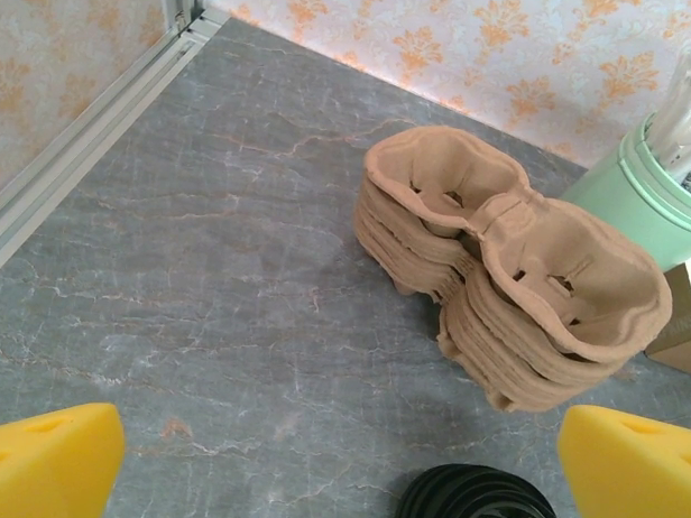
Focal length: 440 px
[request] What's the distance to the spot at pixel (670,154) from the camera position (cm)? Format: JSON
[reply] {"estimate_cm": 28.8}
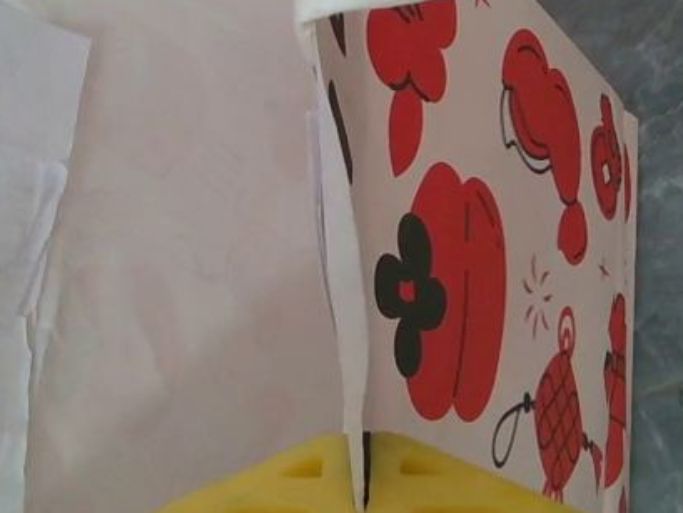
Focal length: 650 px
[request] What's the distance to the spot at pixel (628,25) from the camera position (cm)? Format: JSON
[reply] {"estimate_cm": 32.7}
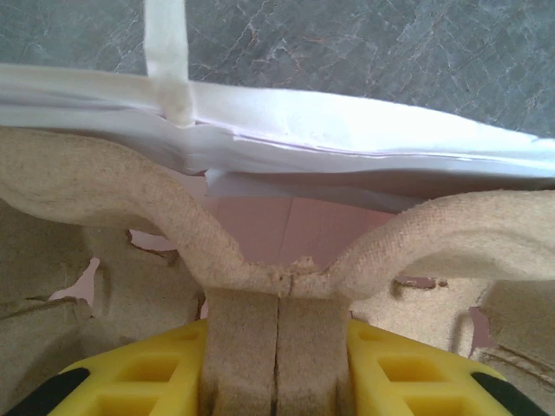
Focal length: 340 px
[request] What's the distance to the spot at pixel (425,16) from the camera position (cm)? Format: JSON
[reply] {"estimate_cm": 32.4}
